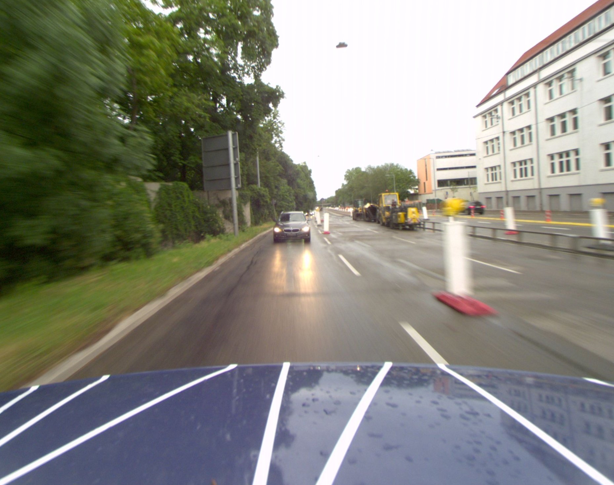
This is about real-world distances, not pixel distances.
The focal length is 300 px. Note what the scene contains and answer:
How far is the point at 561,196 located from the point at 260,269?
35.7 metres

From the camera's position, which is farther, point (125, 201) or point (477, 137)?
point (477, 137)

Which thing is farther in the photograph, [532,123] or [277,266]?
[532,123]

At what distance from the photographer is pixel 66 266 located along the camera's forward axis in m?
6.84

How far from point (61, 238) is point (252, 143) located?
837 inches

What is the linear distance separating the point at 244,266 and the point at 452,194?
71986 mm

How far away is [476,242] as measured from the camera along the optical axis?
14.6 m

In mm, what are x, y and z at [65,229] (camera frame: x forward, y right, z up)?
(5959, -5089, 277)

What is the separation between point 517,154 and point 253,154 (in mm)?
32006

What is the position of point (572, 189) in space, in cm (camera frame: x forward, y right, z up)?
(3026, 2506, 523)

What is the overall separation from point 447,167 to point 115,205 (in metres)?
82.7

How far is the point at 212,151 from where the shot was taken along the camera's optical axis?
16063 mm

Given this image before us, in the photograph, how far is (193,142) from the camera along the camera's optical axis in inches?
816

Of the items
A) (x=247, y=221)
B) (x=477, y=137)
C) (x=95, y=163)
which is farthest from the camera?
(x=477, y=137)

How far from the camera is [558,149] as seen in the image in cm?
3123

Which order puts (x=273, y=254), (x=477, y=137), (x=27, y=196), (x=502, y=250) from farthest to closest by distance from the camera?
(x=477, y=137)
(x=502, y=250)
(x=273, y=254)
(x=27, y=196)

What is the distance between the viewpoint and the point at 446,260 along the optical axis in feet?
15.1

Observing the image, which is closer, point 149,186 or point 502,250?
point 502,250

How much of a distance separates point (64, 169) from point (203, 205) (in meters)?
12.8

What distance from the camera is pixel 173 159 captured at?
2438 centimetres

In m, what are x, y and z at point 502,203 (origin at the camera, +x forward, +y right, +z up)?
(41.39, 25.53, 5.25)

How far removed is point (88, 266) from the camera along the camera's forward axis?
21.5 feet

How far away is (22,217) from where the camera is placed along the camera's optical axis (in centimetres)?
572
